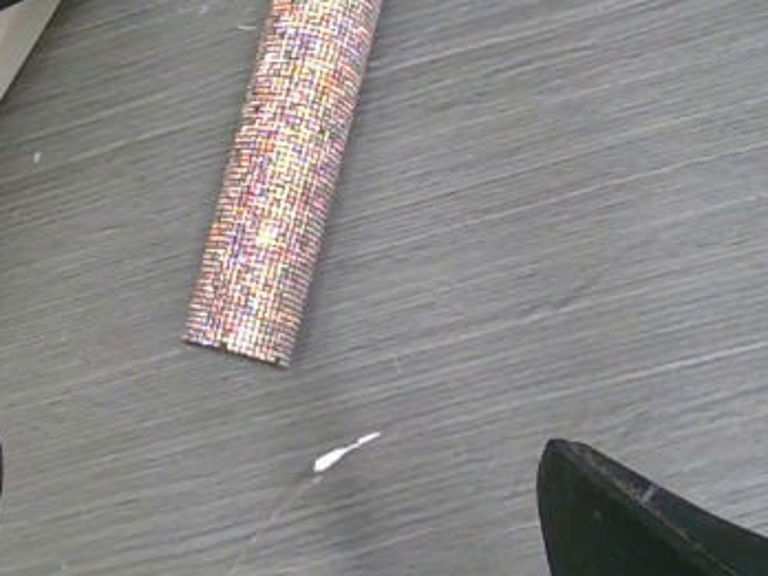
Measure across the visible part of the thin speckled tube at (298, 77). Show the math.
True span ≈ 3.7 cm
Edge pixels: (255, 66), (357, 93)
Span in the image = √((357 - 255)² + (93 - 66)²) = 106 px
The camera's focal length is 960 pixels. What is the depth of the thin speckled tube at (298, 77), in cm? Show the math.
Distance = focal length × true span / span in the image = 960 × 3.7 / 106 = 33.5 cm
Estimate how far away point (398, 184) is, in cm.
35.2
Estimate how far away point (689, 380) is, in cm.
33.0
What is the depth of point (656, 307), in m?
0.334
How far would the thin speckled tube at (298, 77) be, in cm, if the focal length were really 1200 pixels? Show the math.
Distance = focal length × true span / span in the image = 1200 × 3.7 / 106 = 41.9 cm
